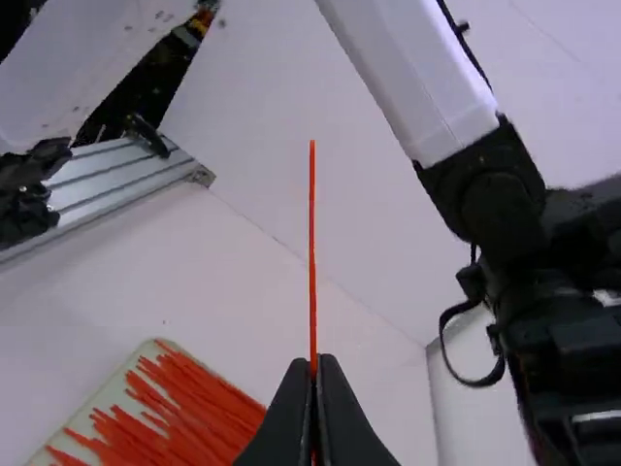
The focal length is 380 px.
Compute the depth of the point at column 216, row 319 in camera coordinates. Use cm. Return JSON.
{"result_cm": 55.4}
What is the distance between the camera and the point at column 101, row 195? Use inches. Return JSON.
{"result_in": 21.5}
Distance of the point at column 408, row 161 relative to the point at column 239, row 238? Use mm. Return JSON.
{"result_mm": 361}
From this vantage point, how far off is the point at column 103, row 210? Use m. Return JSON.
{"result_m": 0.533}
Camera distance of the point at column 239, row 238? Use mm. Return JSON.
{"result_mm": 751}
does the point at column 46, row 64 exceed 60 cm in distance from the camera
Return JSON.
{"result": false}
